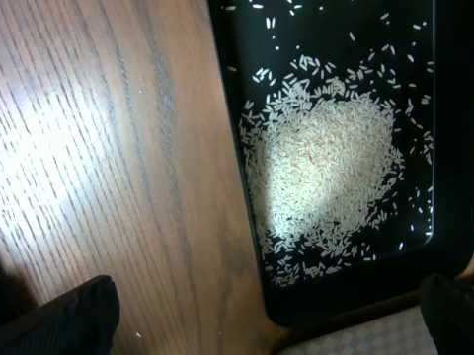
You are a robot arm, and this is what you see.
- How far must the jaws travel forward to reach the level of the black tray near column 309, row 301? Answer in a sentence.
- The fingertips would draw level with the black tray near column 309, row 301 after a forward move of 13.6 centimeters.
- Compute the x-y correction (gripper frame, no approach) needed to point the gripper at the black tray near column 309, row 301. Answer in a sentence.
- The in-plane displacement from the gripper axis to the black tray near column 309, row 301 amounts to 3.8 centimeters to the right and 15.1 centimeters down.
